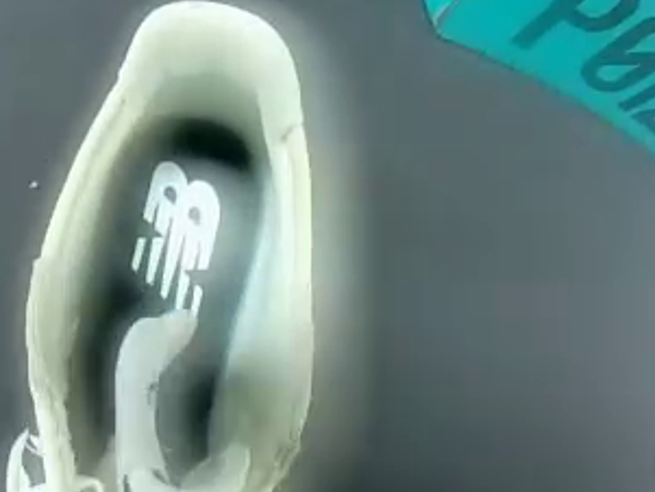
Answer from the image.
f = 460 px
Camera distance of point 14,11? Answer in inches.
7.9in

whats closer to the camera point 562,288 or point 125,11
point 125,11

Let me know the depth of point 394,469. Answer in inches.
8.5in

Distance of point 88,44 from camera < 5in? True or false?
false

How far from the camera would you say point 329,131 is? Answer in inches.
9.4in

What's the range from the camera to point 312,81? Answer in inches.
9.6in

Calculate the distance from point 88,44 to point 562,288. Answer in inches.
12.4in

